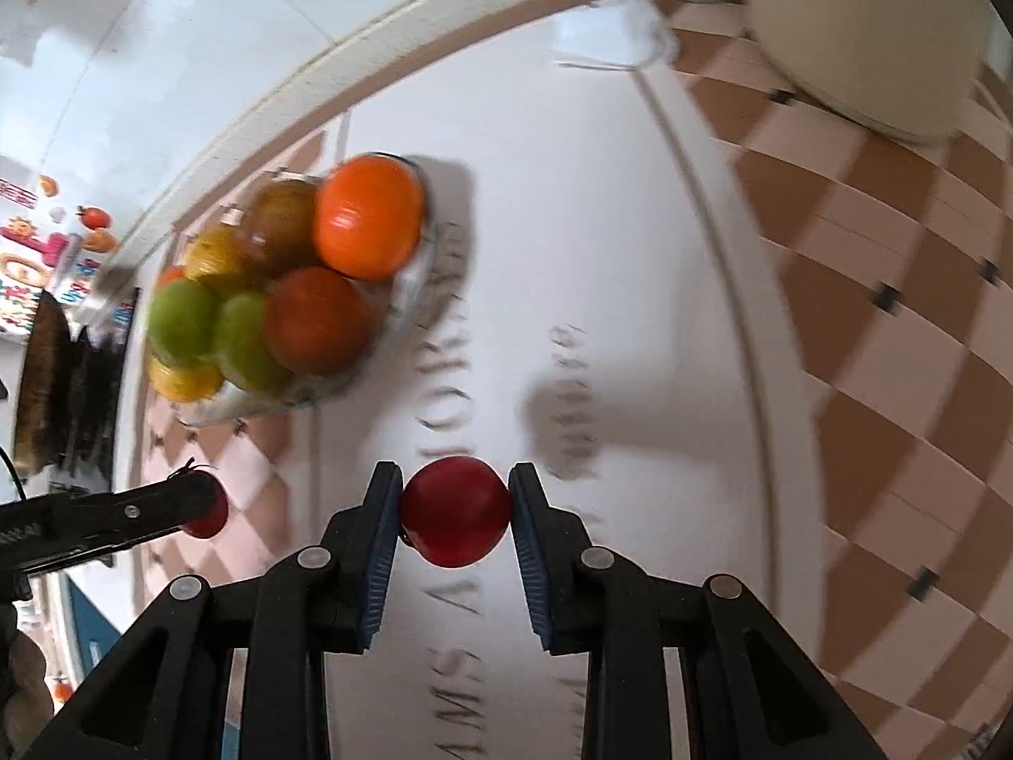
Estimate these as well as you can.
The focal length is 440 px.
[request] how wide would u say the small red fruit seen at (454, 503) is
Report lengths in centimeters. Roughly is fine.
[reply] 3 cm.
